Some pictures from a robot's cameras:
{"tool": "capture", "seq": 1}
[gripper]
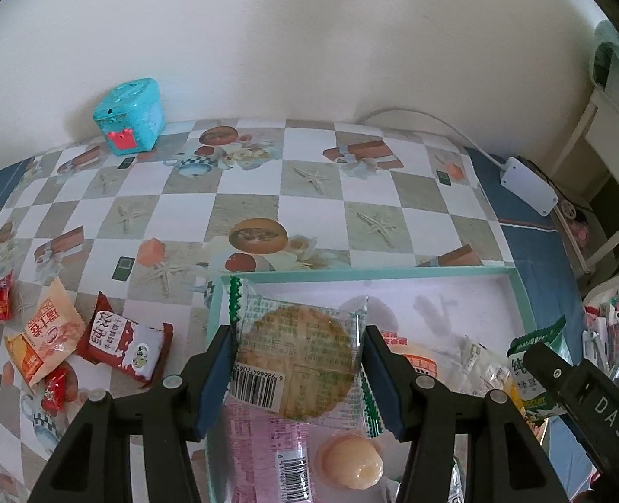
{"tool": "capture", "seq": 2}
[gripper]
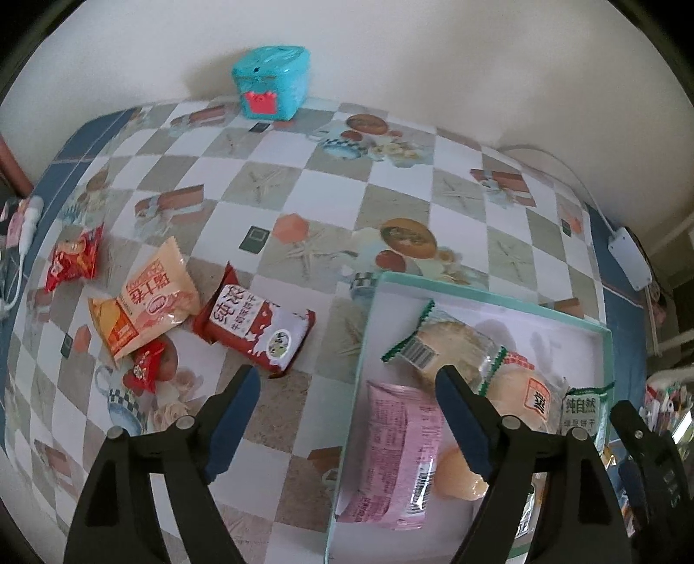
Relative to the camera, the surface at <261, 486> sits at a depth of 15.0 cm.
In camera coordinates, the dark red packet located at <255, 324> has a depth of 16.6 cm.
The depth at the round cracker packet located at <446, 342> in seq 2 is 17.1 cm.
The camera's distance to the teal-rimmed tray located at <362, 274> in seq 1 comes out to 20.3 cm.
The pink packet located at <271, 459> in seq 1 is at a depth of 11.4 cm.
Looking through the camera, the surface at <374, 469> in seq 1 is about 11.5 cm away.
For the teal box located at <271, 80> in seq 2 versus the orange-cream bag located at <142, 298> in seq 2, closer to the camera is the orange-cream bag.
